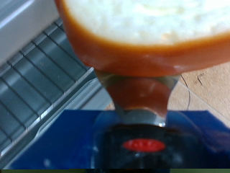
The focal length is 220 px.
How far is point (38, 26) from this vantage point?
6.12 inches

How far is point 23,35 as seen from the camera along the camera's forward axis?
0.496 ft

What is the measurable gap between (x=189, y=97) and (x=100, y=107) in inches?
6.21

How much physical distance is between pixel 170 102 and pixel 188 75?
60mm

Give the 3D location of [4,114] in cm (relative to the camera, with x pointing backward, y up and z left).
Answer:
(-23.7, -3.0, 12.2)

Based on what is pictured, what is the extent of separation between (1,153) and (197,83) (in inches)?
12.39

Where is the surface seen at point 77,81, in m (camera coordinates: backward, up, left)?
(-0.247, 0.006, 0.047)

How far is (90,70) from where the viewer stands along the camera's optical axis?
0.250 metres

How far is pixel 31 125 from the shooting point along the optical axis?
234 mm

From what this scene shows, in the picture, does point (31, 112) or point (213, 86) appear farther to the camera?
point (213, 86)

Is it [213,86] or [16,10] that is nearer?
[16,10]

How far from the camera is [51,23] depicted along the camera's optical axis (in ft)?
0.532

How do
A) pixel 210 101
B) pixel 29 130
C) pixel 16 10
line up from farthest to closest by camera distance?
pixel 210 101 → pixel 29 130 → pixel 16 10

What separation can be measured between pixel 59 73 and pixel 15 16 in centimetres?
11.0

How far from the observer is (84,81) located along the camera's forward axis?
272mm

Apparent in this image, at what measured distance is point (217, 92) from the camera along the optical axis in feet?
1.251

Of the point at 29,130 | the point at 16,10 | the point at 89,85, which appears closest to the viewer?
the point at 16,10

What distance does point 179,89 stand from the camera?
383 mm

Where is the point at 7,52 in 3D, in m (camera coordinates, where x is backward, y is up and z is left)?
(-0.150, 0.023, 0.076)

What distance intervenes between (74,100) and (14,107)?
0.069m

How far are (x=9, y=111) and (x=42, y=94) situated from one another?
0.038m

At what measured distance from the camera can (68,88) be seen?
9.93 inches

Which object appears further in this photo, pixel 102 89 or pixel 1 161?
pixel 102 89
